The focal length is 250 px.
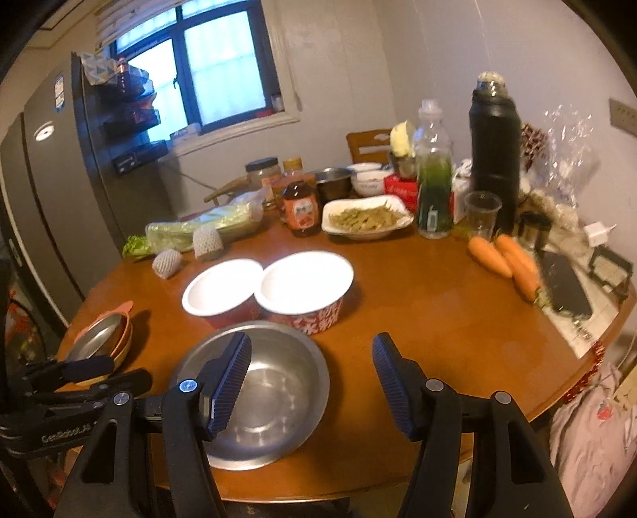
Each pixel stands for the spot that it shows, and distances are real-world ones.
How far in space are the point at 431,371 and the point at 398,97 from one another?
1.516m

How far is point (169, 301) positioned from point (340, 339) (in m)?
0.302

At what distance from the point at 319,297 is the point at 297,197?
0.689 feet

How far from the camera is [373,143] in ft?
3.855

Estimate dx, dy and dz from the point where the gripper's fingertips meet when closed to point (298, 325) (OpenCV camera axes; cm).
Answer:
(-1.7, 1.9, 12.4)

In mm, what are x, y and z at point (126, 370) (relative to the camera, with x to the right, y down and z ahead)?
(-262, 137, 249)

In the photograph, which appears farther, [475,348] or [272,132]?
[272,132]

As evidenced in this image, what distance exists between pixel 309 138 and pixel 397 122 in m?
0.584

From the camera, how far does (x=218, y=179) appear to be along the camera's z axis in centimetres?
137.3

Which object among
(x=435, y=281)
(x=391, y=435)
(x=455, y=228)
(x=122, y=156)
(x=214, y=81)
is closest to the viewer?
(x=391, y=435)

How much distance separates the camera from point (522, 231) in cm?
31.9

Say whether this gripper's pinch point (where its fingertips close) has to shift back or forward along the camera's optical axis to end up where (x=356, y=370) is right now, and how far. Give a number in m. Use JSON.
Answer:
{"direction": "forward", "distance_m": 0.092}

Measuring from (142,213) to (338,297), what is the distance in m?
1.276

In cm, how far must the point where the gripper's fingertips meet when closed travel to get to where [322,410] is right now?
6.4

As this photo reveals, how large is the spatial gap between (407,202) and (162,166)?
1479 mm

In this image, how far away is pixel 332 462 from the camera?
151 mm

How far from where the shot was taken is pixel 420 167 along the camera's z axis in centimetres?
34.4

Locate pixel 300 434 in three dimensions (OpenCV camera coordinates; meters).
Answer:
(-0.009, 0.108, 0.138)

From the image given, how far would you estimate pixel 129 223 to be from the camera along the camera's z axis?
36.18 inches

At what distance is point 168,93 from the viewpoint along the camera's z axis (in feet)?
3.516

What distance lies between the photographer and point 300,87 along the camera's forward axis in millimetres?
1130

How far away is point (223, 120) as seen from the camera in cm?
124.5

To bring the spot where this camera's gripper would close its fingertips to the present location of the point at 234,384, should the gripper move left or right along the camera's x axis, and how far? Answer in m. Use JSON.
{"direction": "left", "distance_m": 0.034}

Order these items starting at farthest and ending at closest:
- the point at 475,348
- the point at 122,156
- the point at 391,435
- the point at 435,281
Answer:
the point at 122,156
the point at 435,281
the point at 475,348
the point at 391,435

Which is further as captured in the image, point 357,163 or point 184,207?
point 184,207

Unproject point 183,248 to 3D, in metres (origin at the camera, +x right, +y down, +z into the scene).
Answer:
(-0.302, -0.055, 0.510)

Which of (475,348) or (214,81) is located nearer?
(475,348)
